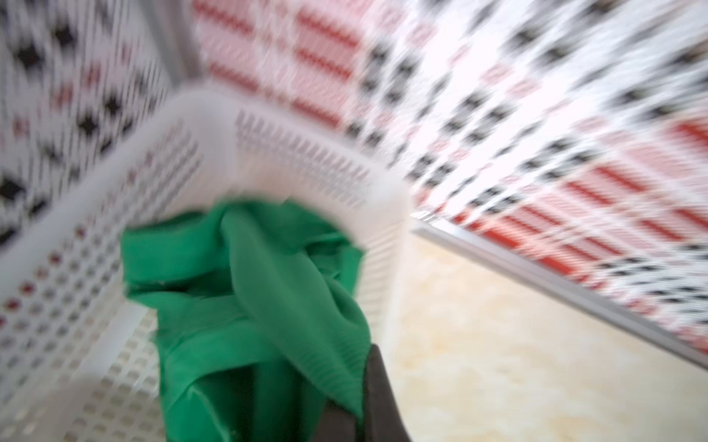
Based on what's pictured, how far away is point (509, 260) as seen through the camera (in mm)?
440

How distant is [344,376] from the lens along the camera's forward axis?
0.244 feet

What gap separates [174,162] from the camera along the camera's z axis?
255 millimetres

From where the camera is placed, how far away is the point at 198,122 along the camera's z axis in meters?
0.260

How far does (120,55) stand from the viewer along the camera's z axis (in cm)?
25.3

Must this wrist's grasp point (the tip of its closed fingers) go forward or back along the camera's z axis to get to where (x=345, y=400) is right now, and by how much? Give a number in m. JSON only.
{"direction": "back", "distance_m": 0.028}

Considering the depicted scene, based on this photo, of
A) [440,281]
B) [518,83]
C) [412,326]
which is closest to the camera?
[518,83]

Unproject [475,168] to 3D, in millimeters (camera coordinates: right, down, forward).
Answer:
(163, -64, 342)

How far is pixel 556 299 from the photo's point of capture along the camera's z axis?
421 millimetres

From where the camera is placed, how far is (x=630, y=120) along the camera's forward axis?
235mm

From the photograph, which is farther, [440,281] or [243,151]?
[440,281]

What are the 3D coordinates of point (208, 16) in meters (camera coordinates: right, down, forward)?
(-0.160, -0.203, 0.266)

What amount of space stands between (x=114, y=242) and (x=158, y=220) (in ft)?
0.138

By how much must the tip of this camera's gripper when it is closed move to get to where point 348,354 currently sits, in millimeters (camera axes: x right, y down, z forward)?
(-2, -7, -9)

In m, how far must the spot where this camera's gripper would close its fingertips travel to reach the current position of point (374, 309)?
0.131

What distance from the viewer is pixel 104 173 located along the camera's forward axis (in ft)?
0.647

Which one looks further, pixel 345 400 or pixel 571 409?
pixel 571 409

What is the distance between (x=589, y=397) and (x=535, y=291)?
147 millimetres

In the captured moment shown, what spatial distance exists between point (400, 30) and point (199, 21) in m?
0.221

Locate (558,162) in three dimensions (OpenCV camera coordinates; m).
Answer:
(0.239, -0.062, 0.295)

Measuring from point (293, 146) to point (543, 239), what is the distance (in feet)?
1.394

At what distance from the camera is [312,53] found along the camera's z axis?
271 mm

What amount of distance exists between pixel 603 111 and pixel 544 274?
30.7 centimetres

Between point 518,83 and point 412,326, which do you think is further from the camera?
point 412,326

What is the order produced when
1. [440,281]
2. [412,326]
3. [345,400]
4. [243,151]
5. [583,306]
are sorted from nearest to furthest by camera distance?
[345,400]
[243,151]
[412,326]
[440,281]
[583,306]

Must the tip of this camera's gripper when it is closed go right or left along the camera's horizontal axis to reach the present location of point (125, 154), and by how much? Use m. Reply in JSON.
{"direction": "left", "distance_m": 0.195}

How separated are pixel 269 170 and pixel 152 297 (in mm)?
167
